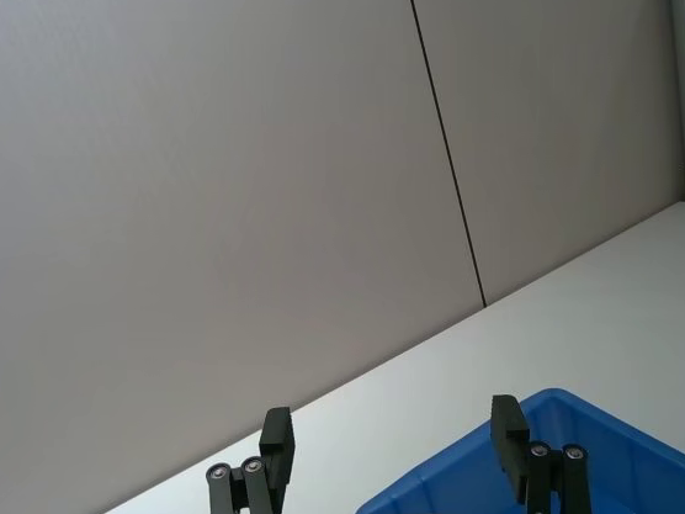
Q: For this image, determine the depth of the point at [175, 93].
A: 0.459 metres
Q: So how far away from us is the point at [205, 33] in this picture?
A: 0.462 metres
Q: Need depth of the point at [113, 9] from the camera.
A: 0.430 metres
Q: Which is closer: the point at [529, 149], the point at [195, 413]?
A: the point at [195, 413]
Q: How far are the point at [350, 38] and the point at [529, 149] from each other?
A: 0.285 metres
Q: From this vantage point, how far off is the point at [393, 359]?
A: 0.590 metres
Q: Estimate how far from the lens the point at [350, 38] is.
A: 0.521 metres
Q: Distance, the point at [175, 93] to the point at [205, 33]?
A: 0.063 metres
